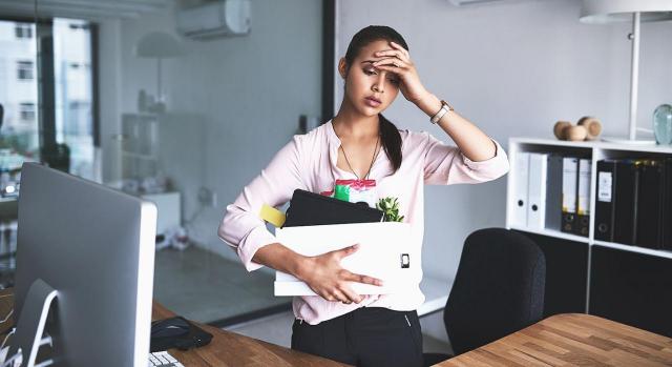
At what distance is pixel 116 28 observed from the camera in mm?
3283

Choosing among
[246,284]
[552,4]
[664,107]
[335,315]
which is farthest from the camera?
[246,284]

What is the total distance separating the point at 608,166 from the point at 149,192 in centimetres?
228

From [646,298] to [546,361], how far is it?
3.86 ft

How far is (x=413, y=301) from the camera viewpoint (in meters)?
1.69

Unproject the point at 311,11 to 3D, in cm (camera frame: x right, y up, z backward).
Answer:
(-16, 109, -423)

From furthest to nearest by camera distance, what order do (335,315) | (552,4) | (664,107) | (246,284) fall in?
(246,284) > (552,4) > (664,107) > (335,315)

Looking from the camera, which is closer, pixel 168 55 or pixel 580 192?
pixel 580 192

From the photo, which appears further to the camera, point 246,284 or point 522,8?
point 246,284

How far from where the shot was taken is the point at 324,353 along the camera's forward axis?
5.51 feet

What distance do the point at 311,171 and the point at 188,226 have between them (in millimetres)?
2099

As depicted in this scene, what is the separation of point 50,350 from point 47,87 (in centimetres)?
226

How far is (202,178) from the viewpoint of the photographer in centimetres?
378

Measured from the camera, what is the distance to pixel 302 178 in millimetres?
1795

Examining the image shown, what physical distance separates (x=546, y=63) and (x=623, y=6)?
0.69m

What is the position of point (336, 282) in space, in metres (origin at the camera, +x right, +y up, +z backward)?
(0.00, -0.22, -1.46)

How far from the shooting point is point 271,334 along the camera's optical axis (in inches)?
153

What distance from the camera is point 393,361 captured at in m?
1.70

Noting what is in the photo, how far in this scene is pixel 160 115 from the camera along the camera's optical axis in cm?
356

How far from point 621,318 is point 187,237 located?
225 centimetres

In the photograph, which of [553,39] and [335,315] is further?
[553,39]

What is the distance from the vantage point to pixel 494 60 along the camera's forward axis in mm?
3391

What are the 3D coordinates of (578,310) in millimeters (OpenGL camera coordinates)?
(995, -522, -2762)
